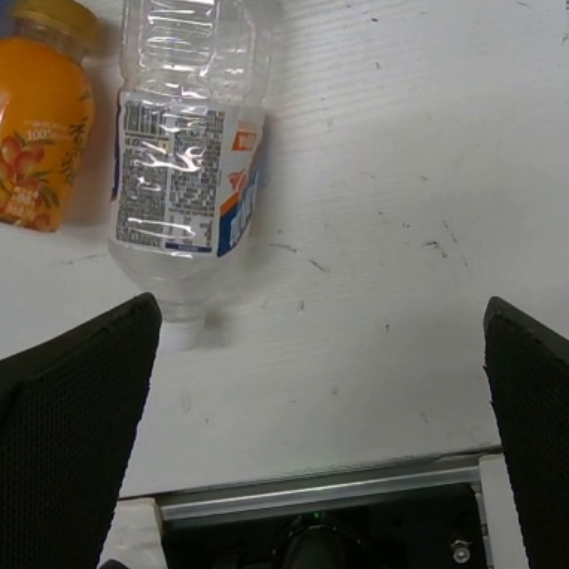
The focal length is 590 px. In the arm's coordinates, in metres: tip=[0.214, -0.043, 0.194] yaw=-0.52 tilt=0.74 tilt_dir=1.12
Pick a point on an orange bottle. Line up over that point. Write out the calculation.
Orange bottle: at (5, 163)
Where the gripper would land: (353, 223)
Error right in the image ≈ -0.161 m
Error up in the image ≈ 0.033 m
Image right, in the arm's axes = (cos(yaw), sin(yaw)) = (cos(-0.52), sin(-0.52)) = (0.868, -0.497)
Image up, in the arm's axes = (-sin(yaw), cos(yaw)) = (0.497, 0.868)
Move = error right × image right + error up × image up = -0.161 × (0.868, -0.497) + 0.033 × (0.497, 0.868) = (-0.123, 0.109) m
Target = tip + move = (0.214, -0.043) + (-0.123, 0.109) = (0.091, 0.066) m
Distance to move = √((-0.123)² + 0.109²) = 0.164 m
Lined up already (within 0.02 m)? 0.164 ≥ 0.02, so no
